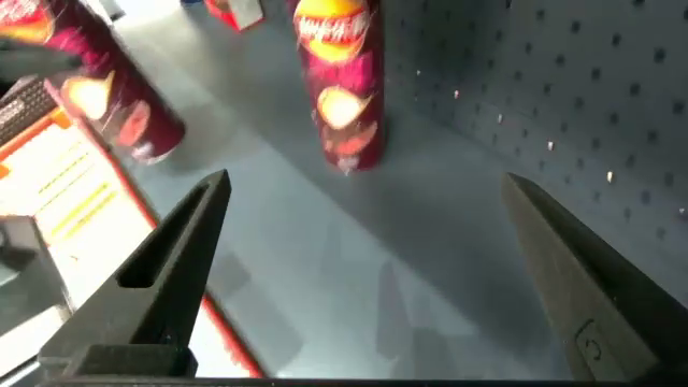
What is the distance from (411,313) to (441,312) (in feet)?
0.08

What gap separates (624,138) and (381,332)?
23.4 cm

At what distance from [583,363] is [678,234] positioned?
277mm

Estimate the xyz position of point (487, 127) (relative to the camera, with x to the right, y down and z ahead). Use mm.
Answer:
(142, -64, 342)

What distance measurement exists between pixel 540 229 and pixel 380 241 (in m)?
0.23

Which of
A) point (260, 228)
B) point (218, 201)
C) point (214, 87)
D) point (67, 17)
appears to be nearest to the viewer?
point (218, 201)

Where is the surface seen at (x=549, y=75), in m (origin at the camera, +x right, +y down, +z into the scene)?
(0.159, -0.089, 0.265)

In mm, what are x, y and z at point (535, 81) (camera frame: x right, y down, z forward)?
(154, -89, 275)

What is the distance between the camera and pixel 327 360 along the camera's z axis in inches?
10.82

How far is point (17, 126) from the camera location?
0.64 meters

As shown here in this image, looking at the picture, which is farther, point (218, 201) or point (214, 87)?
point (214, 87)

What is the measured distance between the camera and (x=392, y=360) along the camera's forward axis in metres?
0.27

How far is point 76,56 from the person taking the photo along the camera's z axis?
0.27 m

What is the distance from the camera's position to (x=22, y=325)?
17.45 inches

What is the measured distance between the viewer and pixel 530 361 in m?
0.26

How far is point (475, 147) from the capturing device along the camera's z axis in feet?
1.20

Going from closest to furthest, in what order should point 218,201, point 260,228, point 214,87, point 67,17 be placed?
point 218,201, point 67,17, point 260,228, point 214,87

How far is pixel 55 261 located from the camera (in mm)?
549

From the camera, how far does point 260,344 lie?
28.8 cm

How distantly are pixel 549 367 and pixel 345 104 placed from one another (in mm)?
253

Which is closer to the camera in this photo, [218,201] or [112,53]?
[218,201]

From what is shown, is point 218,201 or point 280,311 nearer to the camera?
point 218,201

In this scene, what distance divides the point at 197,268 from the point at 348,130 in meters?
0.24
